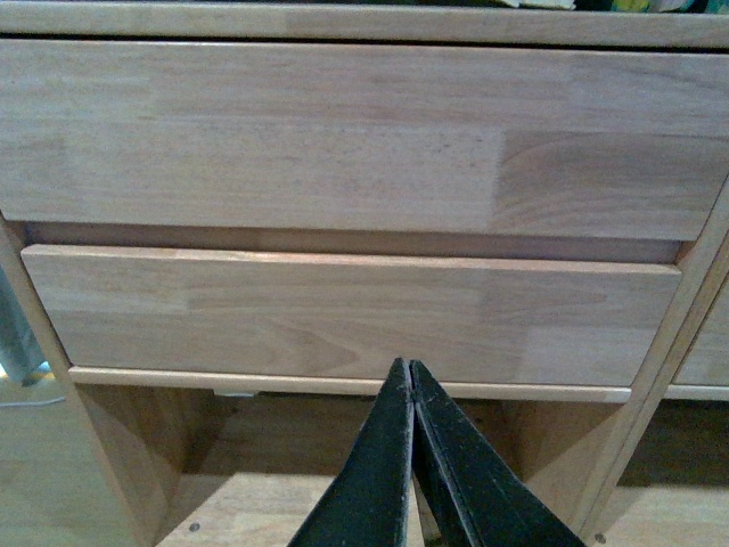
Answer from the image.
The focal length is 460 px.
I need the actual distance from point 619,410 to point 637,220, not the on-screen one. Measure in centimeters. 22.8 cm
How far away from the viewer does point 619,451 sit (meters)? 0.502 m
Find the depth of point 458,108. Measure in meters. 0.302 m
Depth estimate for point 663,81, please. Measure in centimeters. 28.9 cm
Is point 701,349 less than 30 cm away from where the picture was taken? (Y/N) N
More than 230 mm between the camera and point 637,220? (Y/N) Y
